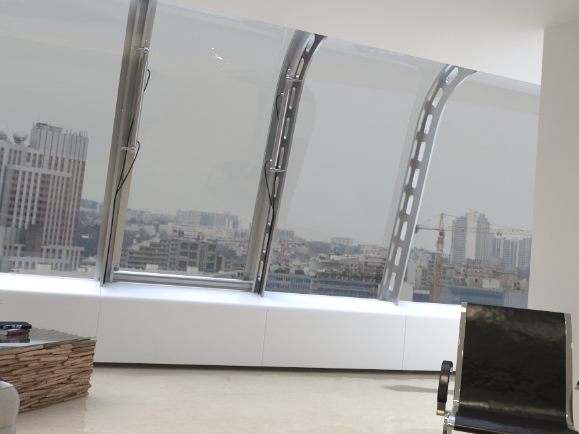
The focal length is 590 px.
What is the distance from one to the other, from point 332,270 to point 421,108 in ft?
6.54

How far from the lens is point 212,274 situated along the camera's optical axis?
6.12m

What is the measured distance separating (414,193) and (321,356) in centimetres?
199

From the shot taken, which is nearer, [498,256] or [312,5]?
[312,5]

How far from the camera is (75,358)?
165 inches

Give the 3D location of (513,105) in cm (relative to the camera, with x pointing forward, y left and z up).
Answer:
(647, -248, 123)

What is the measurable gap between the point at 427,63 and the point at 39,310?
4.27m

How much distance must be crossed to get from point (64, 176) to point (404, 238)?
3.60 metres

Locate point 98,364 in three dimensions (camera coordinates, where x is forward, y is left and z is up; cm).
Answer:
(543, 172, -133)

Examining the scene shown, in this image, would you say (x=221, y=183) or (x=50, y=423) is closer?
(x=50, y=423)

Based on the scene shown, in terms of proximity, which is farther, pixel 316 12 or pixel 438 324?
pixel 438 324

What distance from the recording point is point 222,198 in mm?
5944

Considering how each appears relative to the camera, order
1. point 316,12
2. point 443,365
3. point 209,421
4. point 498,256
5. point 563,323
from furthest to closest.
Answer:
1. point 498,256
2. point 316,12
3. point 209,421
4. point 563,323
5. point 443,365

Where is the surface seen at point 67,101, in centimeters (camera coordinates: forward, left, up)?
(532, 198, 103)

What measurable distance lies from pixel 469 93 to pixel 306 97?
5.91 ft

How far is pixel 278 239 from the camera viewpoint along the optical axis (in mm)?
6222

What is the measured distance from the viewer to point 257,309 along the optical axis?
5759 mm

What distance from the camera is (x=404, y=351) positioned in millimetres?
6247

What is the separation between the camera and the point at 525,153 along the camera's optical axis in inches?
268

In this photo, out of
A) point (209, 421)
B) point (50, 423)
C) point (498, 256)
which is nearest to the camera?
point (50, 423)

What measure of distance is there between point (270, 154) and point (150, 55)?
1.46 m

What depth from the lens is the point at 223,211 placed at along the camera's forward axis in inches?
235

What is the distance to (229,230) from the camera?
605 centimetres
